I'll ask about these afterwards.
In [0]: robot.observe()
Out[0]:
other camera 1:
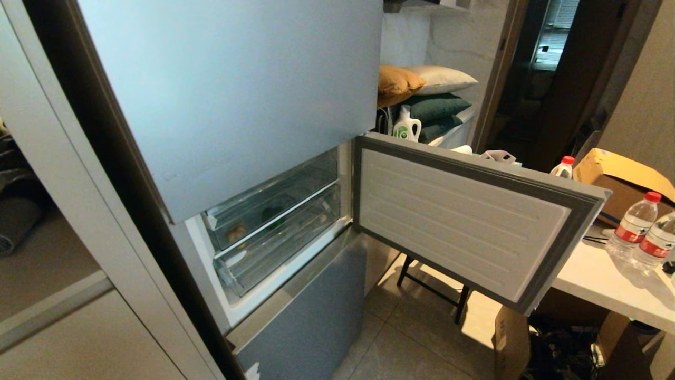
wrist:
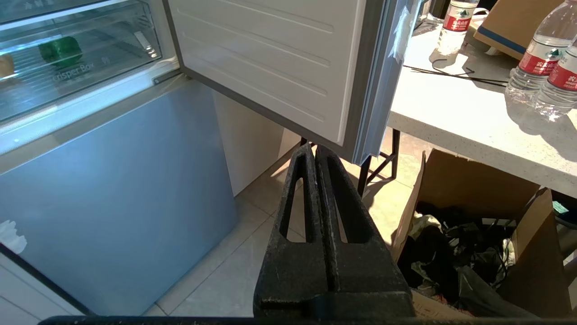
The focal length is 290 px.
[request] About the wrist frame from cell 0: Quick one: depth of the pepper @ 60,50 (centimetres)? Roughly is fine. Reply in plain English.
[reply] The image puts the pepper @ 60,50 at a depth of 63 cm.
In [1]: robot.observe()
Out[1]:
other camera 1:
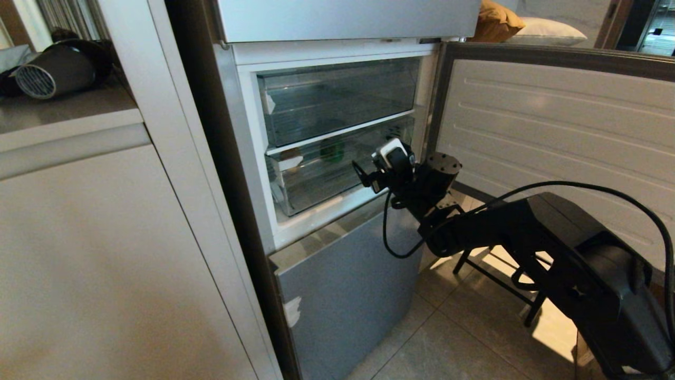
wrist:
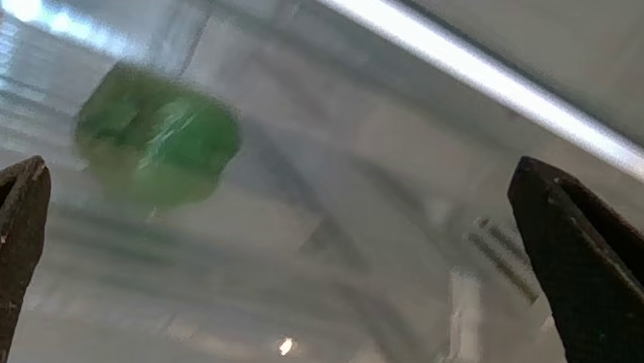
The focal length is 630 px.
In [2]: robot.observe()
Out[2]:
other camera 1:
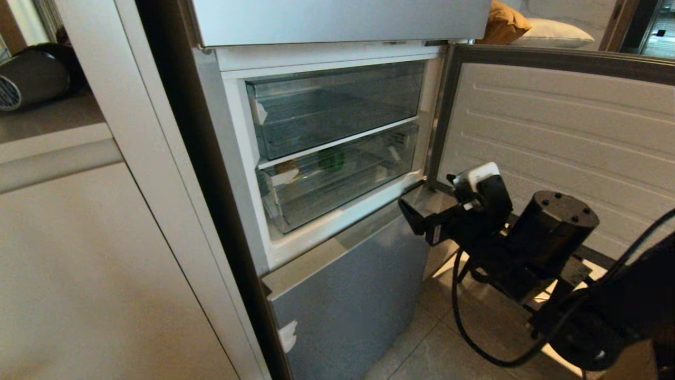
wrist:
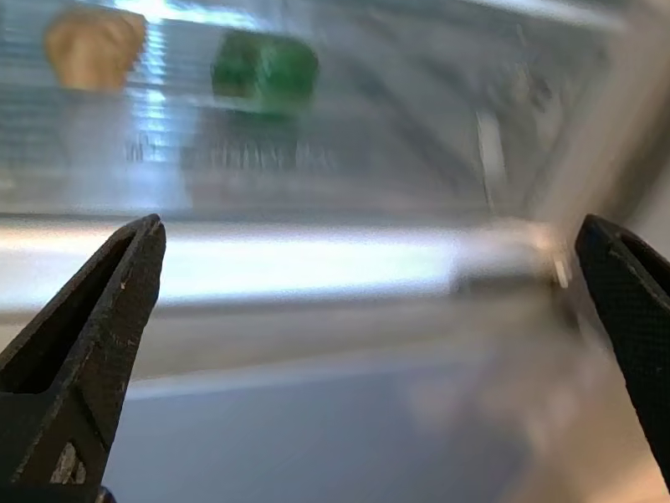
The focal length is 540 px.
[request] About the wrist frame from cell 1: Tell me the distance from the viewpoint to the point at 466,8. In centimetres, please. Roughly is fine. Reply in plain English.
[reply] The estimated depth of the point at 466,8 from the camera is 20 cm.
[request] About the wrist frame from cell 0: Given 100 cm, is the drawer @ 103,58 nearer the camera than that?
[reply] Yes
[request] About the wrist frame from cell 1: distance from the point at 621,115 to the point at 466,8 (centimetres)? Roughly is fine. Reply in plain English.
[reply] distance from the point at 621,115 to the point at 466,8 is roughly 9 cm
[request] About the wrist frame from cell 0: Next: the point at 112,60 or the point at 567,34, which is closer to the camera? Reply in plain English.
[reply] Of the two, the point at 112,60 and the point at 567,34, the one nearest the camera is the point at 567,34.
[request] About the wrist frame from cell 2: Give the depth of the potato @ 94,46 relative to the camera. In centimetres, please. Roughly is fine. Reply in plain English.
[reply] The distance between the camera and the potato @ 94,46 comes out to 26 cm.
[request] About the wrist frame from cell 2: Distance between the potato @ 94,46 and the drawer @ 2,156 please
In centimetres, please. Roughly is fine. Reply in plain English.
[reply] Measured point to point, the potato @ 94,46 and the drawer @ 2,156 are 8 cm apart.
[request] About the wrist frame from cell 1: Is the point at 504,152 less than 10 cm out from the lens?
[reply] No
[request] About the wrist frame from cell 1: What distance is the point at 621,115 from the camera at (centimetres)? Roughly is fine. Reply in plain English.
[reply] In camera coordinates, the point at 621,115 has a depth of 25 cm.
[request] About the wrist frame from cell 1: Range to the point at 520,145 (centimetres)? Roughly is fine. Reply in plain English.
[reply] The point at 520,145 has a depth from the camera of 24 cm.
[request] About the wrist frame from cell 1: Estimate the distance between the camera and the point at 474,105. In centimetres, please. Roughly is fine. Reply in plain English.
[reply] The point at 474,105 has a depth from the camera of 22 cm.
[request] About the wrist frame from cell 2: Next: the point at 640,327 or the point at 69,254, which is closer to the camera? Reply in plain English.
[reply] Of the point at 69,254 and the point at 640,327, the one nearer the lens is the point at 640,327.
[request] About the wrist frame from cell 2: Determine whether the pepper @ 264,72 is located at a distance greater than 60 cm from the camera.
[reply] No
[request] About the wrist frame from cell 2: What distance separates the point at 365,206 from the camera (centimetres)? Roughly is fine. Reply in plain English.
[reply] From the look of it, the point at 365,206 is 37 cm from the camera.
